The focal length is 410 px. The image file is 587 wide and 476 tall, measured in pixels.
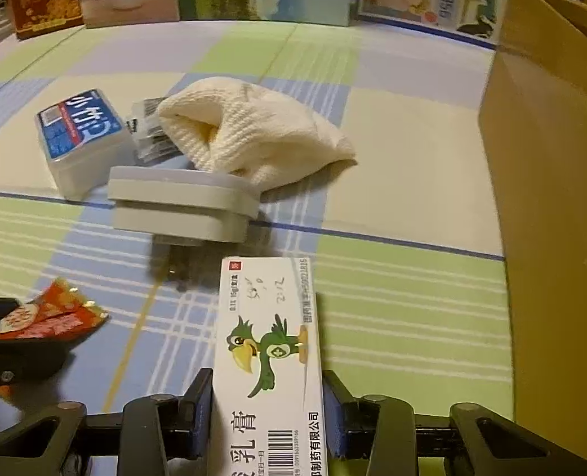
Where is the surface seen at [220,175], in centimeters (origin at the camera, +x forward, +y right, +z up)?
(17.3, -3.0, 2.6)

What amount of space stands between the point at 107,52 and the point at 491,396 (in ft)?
1.539

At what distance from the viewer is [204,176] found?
172mm

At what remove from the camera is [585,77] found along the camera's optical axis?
132 millimetres

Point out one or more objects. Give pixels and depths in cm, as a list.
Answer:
- white ointment box [271,374]: 13.1 cm

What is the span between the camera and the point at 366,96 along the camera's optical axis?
334mm

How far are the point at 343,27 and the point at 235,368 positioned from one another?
1.450ft

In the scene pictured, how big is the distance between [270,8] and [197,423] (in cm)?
47.1

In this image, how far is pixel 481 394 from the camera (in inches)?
6.54

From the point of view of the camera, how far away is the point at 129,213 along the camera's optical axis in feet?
0.583

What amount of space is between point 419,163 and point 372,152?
0.109 ft

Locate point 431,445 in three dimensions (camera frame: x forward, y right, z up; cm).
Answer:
(8.5, 3.3, -4.7)

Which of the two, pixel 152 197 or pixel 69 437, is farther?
pixel 152 197

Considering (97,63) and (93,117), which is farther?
(97,63)

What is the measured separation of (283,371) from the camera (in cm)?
13.2

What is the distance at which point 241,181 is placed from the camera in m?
0.174

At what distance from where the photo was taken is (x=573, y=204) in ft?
0.464

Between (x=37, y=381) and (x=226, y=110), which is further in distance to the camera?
(x=226, y=110)
